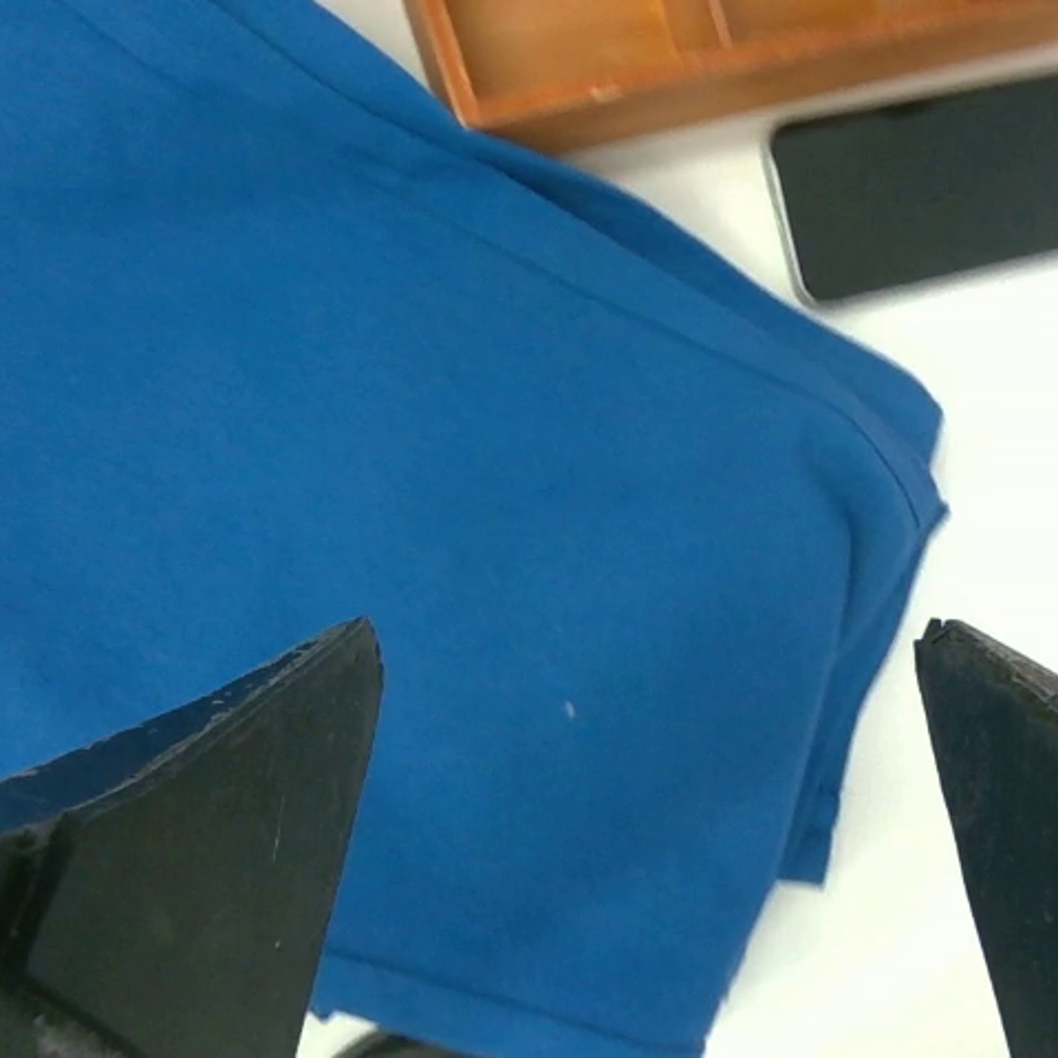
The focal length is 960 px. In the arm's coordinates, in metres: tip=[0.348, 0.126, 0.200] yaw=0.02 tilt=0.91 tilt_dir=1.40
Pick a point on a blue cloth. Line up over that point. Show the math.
Blue cloth: at (239, 364)
Where the gripper would land: (536, 584)
Gap right in the image ≈ -0.088 m
Gap up in the image ≈ 0.065 m
Image right, in the arm's axes = (cos(yaw), sin(yaw)) = (cos(0.02), sin(0.02)) = (1.000, 0.020)
Image up, in the arm's axes = (-sin(yaw), cos(yaw)) = (-0.020, 1.000)
Move = gap right × image right + gap up × image up = -0.088 × (1.000, 0.020) + 0.065 × (-0.020, 1.000) = (-0.089, 0.063) m
New position = tip + move = (0.348, 0.126) + (-0.089, 0.063) = (0.259, 0.189) m
Length of the move = √((-0.089)² + 0.063²) = 0.109 m
Lined up already (within 0.02 m)? 0.109 ≥ 0.02, so no
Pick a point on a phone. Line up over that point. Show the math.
Phone: at (946, 186)
Where the gripper would land: (536, 584)
Gap right in the image ≈ 0.157 m
Gap up in the image ≈ 0.147 m
Image right, in the arm's axes = (cos(yaw), sin(yaw)) = (cos(0.02), sin(0.02)) = (1.000, 0.020)
Image up, in the arm's axes = (-sin(yaw), cos(yaw)) = (-0.020, 1.000)
Move = gap right × image right + gap up × image up = 0.157 × (1.000, 0.020) + 0.147 × (-0.020, 1.000) = (0.154, 0.150) m
New position = tip + move = (0.348, 0.126) + (0.154, 0.150) = (0.502, 0.276) m
Length of the move = √(0.154² + 0.150²) = 0.215 m
Lined up already (within 0.02 m)? 0.215 ≥ 0.02, so no
